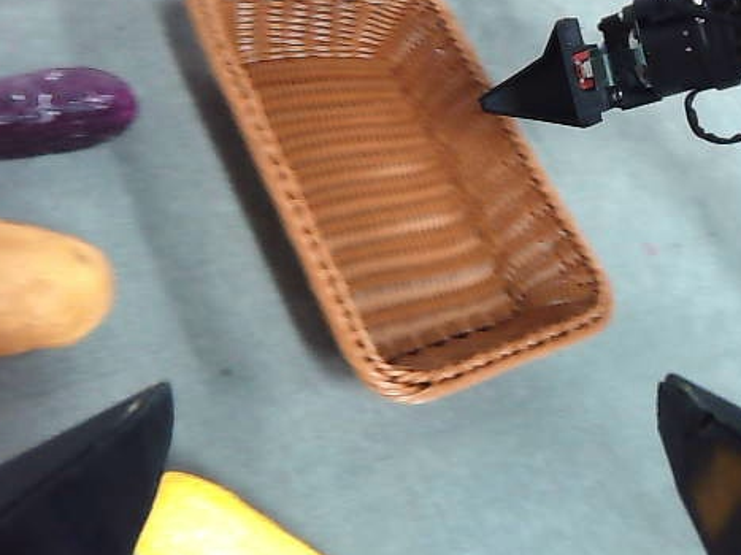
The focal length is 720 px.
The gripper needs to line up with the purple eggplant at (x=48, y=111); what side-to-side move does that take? Just about 19.3cm to the left.
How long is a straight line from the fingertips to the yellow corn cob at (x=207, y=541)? It's 21.3cm.
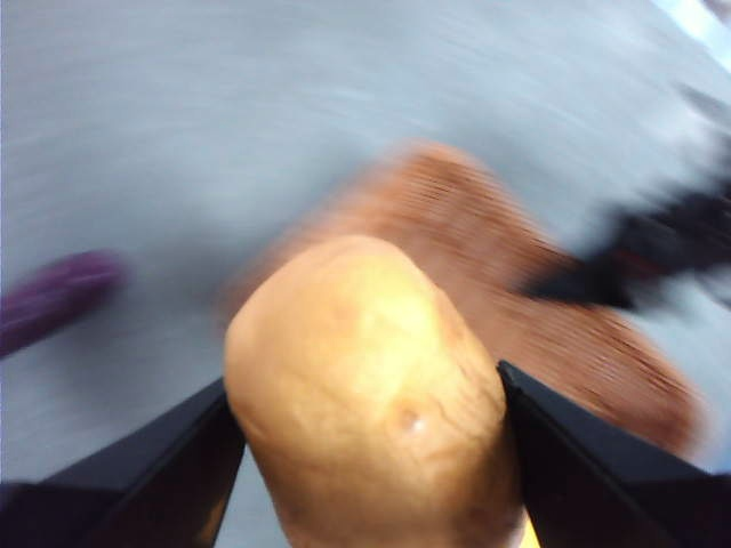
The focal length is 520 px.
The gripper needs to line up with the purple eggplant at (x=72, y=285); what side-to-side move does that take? Just about 20.8cm to the left.
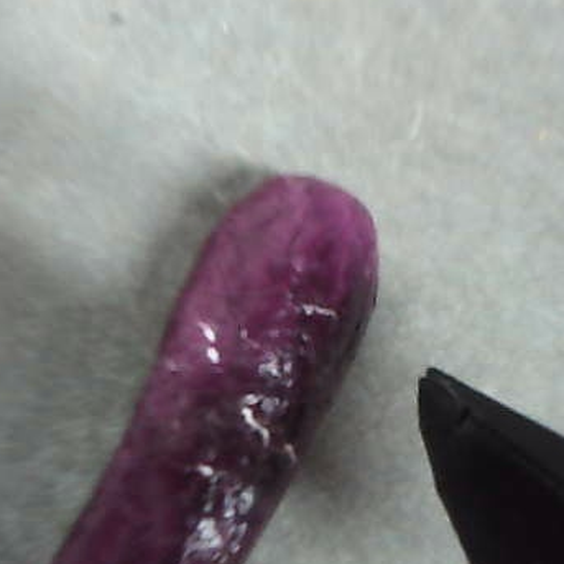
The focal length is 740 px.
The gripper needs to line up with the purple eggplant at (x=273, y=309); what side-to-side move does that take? Just about 1.5cm to the right.
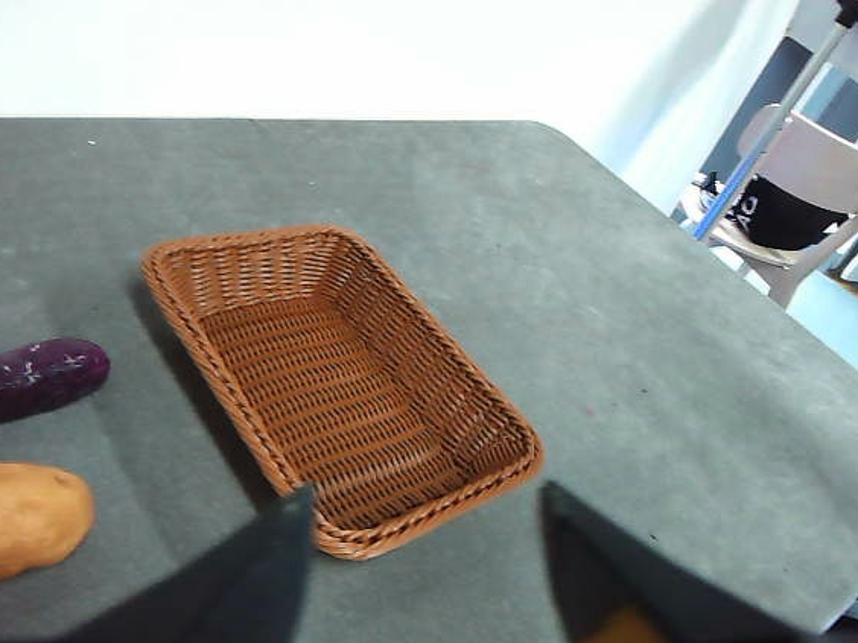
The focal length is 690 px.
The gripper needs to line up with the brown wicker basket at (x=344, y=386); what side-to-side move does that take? Just about 6.8cm to the left.
